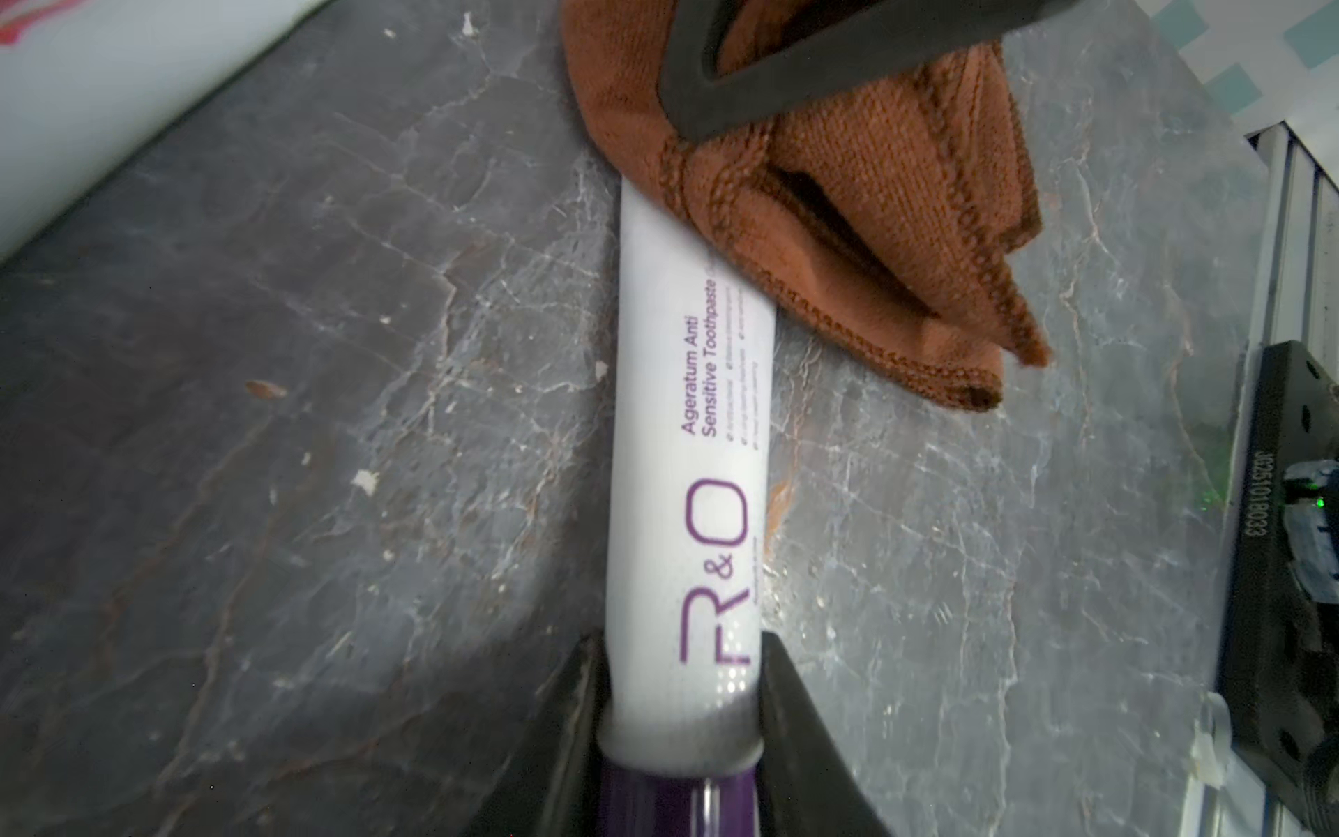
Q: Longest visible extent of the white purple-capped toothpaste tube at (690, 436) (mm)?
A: Around 101 millimetres
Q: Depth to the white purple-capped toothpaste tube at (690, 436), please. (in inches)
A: Around 3.7 inches
